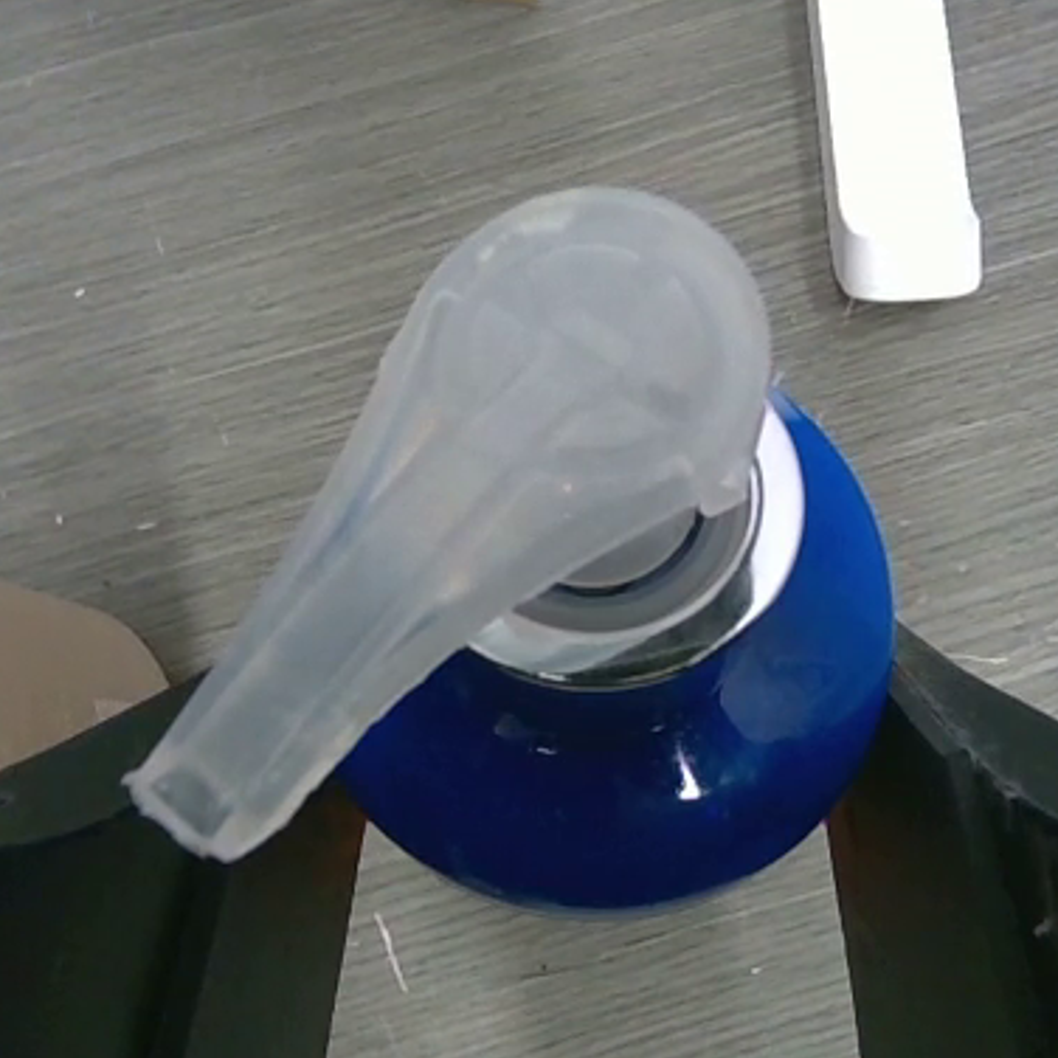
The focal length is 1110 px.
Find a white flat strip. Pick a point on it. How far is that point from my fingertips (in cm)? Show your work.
Where the fingertips would meet: at (596, 604), depth ≈ 14.9 cm
White flat strip: at (882, 37), depth ≈ 25.5 cm
Forward = object depth - fingertip depth = 25.5 - 14.9 = 10.6 cm
Right of the fingertips ≈ 6.5 cm
Down from the fingertips ≈ -11.8 cm
Total distance = sqrt(forward^2 + right^2 + down^2) = sqrt(10.6^2 + 6.5^2 + (-11.8)^2) = 17.1 cm
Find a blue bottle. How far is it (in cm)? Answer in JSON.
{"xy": [657, 685], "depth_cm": 8.8}
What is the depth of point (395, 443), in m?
0.069
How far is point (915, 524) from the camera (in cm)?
24.6
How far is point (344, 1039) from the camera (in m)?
0.225
